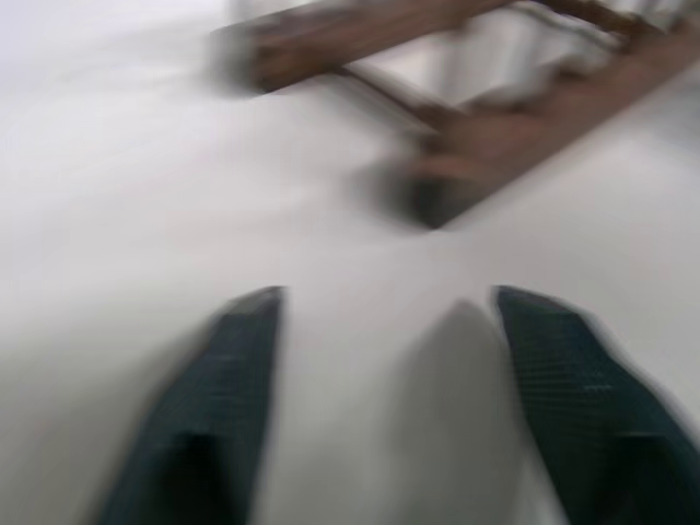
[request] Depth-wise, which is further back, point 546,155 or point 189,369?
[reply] Point 546,155.
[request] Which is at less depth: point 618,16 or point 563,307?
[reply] Point 563,307, I think.
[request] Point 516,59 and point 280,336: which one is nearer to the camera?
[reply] Point 280,336 is the nearer one.
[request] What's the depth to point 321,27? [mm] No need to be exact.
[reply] It's 175 millimeters away.
